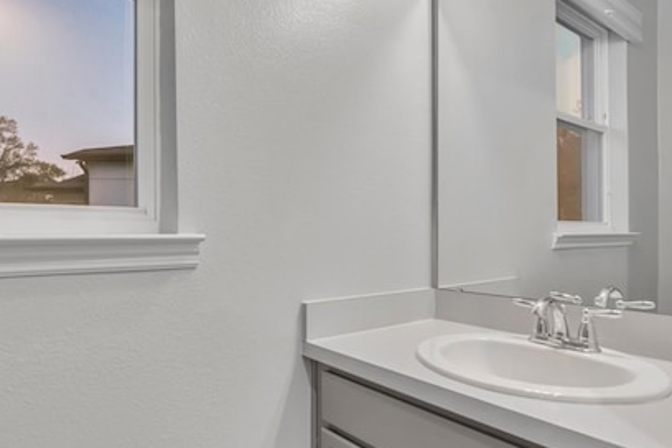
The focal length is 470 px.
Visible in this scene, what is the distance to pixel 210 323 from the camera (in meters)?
1.05

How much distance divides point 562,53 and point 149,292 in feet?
4.13

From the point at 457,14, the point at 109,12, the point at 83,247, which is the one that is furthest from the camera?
the point at 457,14

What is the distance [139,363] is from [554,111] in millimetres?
1268

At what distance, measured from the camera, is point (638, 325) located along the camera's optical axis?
119 cm

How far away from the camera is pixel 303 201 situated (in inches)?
48.3

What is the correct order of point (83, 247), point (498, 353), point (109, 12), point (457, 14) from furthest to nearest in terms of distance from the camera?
1. point (457, 14)
2. point (498, 353)
3. point (109, 12)
4. point (83, 247)

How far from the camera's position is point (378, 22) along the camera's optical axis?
1.42 meters

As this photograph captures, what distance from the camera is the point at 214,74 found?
1.07m

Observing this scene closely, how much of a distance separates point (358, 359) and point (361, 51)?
0.86m

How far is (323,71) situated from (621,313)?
960 mm

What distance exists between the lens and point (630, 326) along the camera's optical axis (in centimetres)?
120

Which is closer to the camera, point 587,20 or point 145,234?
point 145,234

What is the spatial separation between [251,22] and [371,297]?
810mm

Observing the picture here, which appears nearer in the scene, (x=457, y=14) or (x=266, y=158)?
(x=266, y=158)

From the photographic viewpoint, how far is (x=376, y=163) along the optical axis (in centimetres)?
141

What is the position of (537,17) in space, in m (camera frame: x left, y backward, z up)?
(-0.57, -1.42, 0.59)

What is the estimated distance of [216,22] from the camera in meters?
1.07

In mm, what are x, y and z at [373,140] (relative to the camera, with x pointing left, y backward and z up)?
(-101, -1402, 244)

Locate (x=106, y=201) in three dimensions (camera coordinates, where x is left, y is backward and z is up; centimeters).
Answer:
(52, -100, 5)

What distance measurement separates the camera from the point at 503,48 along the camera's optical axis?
1.48 meters

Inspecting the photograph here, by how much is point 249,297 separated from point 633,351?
925 mm

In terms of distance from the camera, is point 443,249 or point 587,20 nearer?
point 587,20
